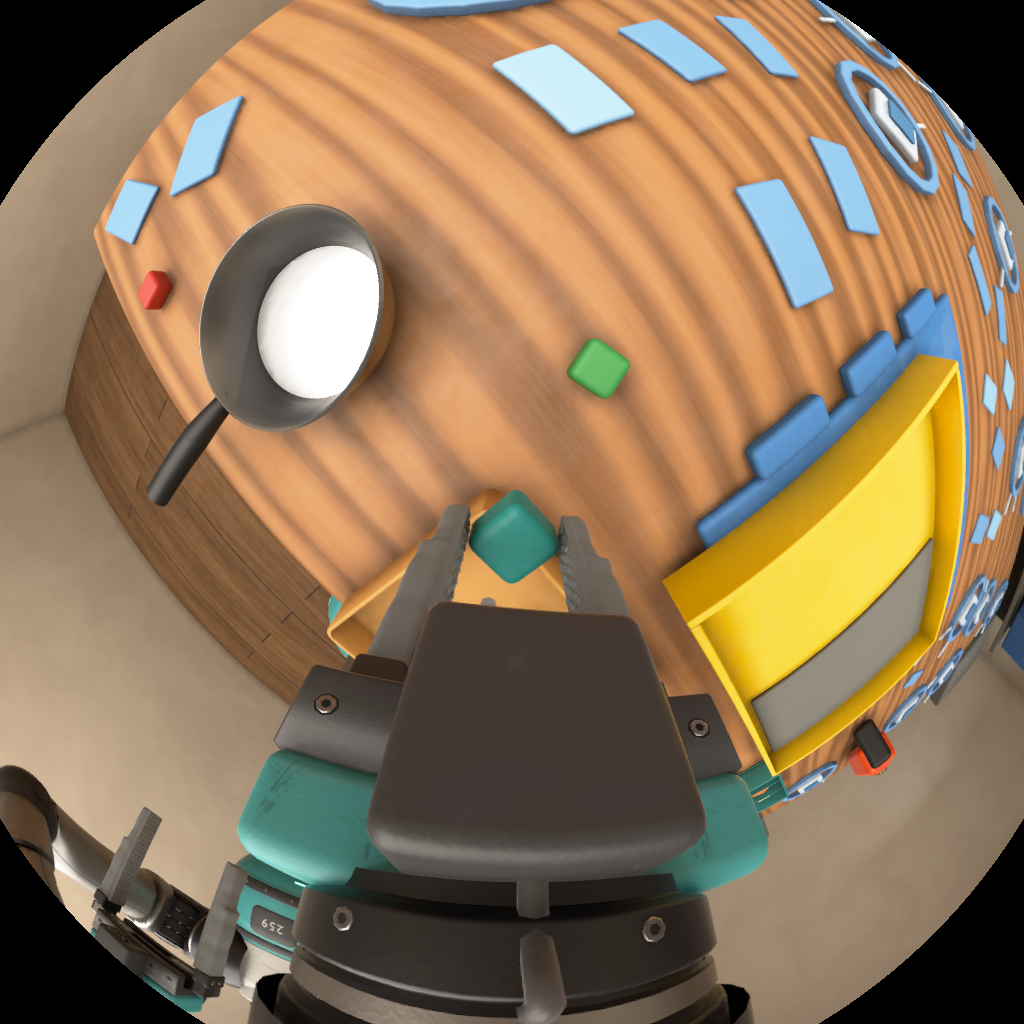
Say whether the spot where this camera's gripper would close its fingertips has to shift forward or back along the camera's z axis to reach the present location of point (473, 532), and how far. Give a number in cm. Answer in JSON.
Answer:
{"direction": "back", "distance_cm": 1.9}

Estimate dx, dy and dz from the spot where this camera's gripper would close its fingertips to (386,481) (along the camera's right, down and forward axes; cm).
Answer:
(-9.2, -2.9, 8.1)

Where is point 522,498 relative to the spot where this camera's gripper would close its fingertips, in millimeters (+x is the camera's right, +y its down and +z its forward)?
(3, -12, -19)

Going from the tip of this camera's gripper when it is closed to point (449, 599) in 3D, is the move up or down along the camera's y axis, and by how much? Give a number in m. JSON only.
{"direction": "down", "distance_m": 0.022}

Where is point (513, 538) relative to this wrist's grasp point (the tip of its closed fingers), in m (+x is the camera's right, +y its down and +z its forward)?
(0.000, 0.004, -0.024)

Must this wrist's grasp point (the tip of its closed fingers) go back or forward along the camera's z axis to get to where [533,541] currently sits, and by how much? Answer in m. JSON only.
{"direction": "back", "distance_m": 0.024}

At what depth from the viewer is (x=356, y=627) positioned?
0.933ft

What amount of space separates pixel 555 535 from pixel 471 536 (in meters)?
0.036

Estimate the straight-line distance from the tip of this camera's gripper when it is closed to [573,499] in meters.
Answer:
0.096

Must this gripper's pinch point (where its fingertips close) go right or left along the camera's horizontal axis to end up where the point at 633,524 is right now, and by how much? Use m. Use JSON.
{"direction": "right", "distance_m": 0.091}

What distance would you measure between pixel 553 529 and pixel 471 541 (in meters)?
0.037

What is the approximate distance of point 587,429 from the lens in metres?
0.233

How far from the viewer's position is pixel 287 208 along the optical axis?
124mm

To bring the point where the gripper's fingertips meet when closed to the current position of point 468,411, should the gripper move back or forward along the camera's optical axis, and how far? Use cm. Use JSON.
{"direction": "forward", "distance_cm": 6.1}

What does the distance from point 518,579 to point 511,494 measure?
3.7 cm

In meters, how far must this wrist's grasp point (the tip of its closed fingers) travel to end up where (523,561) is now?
0.025

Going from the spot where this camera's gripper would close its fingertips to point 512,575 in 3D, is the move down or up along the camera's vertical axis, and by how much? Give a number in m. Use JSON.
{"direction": "down", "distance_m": 0.020}

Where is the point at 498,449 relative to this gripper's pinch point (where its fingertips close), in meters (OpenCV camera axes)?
(-0.010, -0.049, 0.071)

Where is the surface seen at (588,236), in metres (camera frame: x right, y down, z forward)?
(0.049, -0.178, 0.181)

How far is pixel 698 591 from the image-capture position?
22.8 centimetres
